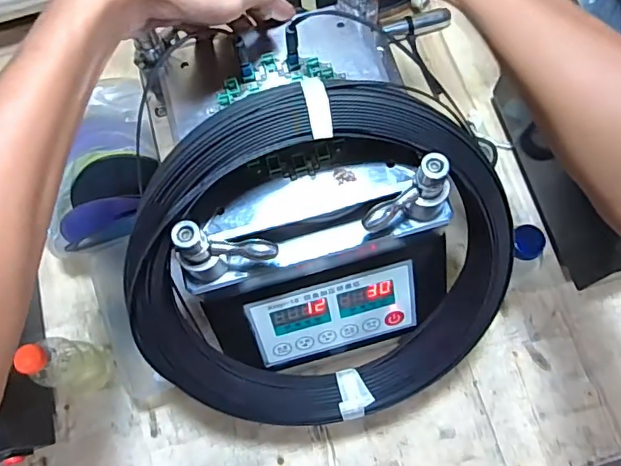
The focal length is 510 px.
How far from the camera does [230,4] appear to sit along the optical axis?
324 millimetres

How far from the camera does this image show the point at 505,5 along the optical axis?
1.041 feet

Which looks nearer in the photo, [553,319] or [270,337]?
[270,337]

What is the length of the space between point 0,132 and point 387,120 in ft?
0.742

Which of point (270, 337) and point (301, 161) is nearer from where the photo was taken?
point (301, 161)

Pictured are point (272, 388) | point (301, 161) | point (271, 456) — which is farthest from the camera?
point (271, 456)

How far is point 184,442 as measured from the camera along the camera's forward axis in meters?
0.580

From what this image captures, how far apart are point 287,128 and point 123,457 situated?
45.4cm

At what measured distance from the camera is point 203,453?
1.888ft

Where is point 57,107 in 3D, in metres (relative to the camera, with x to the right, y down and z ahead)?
(-0.126, -0.062, 0.263)

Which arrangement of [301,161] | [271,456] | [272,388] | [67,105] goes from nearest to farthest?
[67,105], [301,161], [272,388], [271,456]

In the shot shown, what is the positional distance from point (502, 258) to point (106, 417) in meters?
0.475

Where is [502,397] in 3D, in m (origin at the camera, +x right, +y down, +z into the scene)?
(0.222, 0.190, 0.577)

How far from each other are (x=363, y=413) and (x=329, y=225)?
0.637 feet

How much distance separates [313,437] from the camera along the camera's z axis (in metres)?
0.573

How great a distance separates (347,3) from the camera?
429 millimetres

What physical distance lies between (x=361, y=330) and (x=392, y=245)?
0.091 metres

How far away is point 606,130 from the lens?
28.8 cm

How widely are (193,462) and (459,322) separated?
345 millimetres

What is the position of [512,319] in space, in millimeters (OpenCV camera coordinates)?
(243, 104, 603)

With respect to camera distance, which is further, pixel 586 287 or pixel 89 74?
pixel 586 287

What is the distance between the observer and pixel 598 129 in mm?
292

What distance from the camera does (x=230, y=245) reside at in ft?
1.180
